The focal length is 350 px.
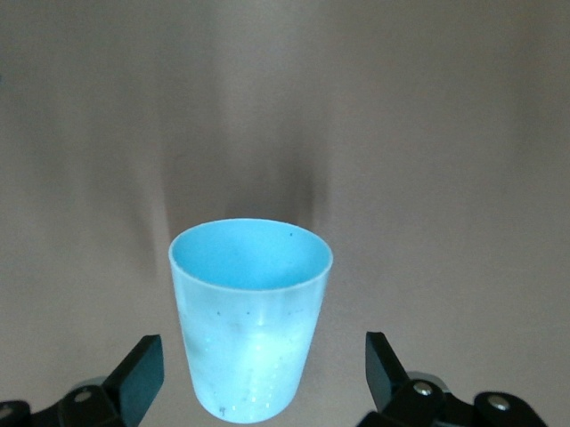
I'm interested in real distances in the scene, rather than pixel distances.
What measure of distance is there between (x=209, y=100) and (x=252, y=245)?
82mm

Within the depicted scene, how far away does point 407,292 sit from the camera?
22.7cm

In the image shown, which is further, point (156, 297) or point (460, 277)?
point (460, 277)

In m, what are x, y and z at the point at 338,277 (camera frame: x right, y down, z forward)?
(0.033, 0.040, 0.218)

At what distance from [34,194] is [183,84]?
9.8 centimetres

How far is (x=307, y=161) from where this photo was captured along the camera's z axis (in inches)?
7.90

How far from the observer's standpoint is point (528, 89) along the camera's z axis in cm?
21.3

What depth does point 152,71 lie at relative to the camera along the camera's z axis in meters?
0.178

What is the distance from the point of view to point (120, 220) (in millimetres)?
190

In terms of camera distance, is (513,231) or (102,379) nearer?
(102,379)

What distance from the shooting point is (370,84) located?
19.7 cm

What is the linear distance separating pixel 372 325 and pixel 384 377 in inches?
4.45

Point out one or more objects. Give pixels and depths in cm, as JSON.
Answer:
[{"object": "cup", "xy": [249, 302], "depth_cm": 12.8}]

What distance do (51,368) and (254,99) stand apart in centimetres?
19.5

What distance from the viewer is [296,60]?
188 millimetres

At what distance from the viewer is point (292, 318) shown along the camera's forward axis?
0.138 meters

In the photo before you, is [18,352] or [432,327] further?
[432,327]

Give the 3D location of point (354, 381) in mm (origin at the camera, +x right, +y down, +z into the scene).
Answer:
(46, 114, 235)
